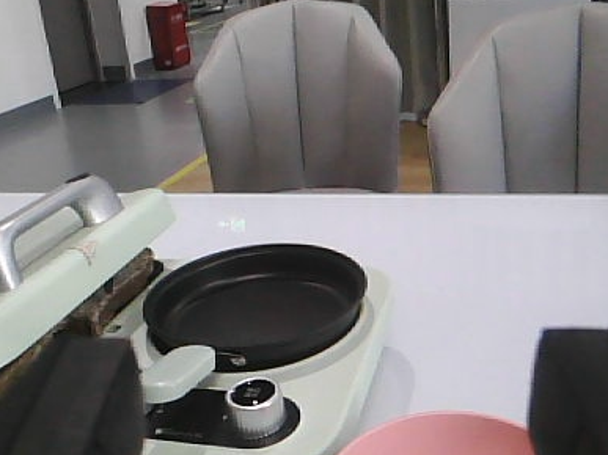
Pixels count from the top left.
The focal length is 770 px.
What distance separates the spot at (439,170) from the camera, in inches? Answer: 51.7 in
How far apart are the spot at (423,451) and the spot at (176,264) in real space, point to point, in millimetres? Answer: 313 mm
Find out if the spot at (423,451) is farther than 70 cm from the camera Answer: No
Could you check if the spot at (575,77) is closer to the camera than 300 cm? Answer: Yes
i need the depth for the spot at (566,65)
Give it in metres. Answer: 1.321 m
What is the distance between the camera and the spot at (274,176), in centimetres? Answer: 191.8 cm
